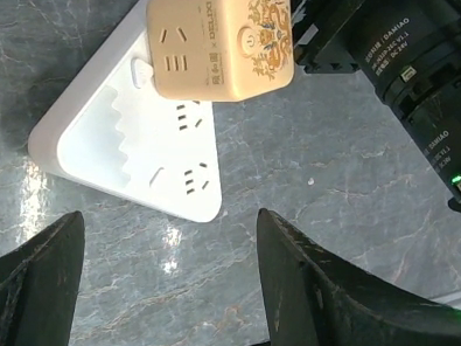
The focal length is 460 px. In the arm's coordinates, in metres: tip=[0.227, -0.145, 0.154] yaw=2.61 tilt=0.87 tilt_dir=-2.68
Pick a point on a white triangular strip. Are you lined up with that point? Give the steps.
White triangular strip: at (133, 133)
Spot straight below the gripper: (66, 172)
Offset right in the image ≈ 0.042 m
Offset up in the image ≈ 0.017 m
Image right, in the arm's axes = (cos(yaw), sin(yaw)) = (cos(2.61), sin(2.61)) = (-0.862, 0.507)
Image up, in the arm's axes = (-sin(yaw), cos(yaw)) = (-0.507, -0.862)
Move = offset right · image right + offset up · image up = 0.042 · (-0.862, 0.507) + 0.017 · (-0.507, -0.862) = (-0.045, 0.007) m
Target = tip + move = (0.227, -0.145) + (-0.045, 0.007) = (0.182, -0.138) m
Length of the move = √((-0.045)² + 0.007²) = 0.046 m
Lined up (within 0.02 m)? 0.046 ≥ 0.02, so no
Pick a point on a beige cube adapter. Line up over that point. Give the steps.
Beige cube adapter: at (221, 40)
Spot straight below the gripper: (66, 172)
Offset right in the image ≈ 0.063 m
Offset up in the image ≈ 0.064 m
Image right, in the arm's axes = (cos(yaw), sin(yaw)) = (cos(2.61), sin(2.61)) = (-0.862, 0.507)
Image up, in the arm's axes = (-sin(yaw), cos(yaw)) = (-0.507, -0.862)
Move = offset right · image right + offset up · image up = 0.063 · (-0.862, 0.507) + 0.064 · (-0.507, -0.862) = (-0.087, -0.023) m
Target = tip + move = (0.227, -0.145) + (-0.087, -0.023) = (0.140, -0.168) m
Length of the move = √((-0.087)² + (-0.023)²) = 0.090 m
Lined up to begin with (within 0.02 m)? 0.090 ≥ 0.02, so no
